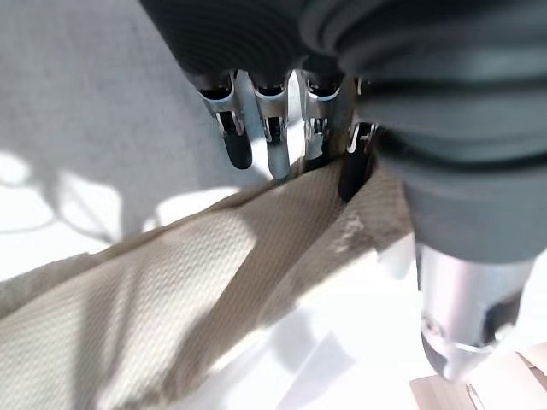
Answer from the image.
farther of the surface at (315, 90) and the surface at (429, 19):
The surface at (315, 90).
camera range to the surface at (55, 120):
5.8in.
the surface at (119, 90) depth:
5.9in.
depth of the surface at (281, 354):
4.9in.
the surface at (278, 131) camera range:
5.0in.
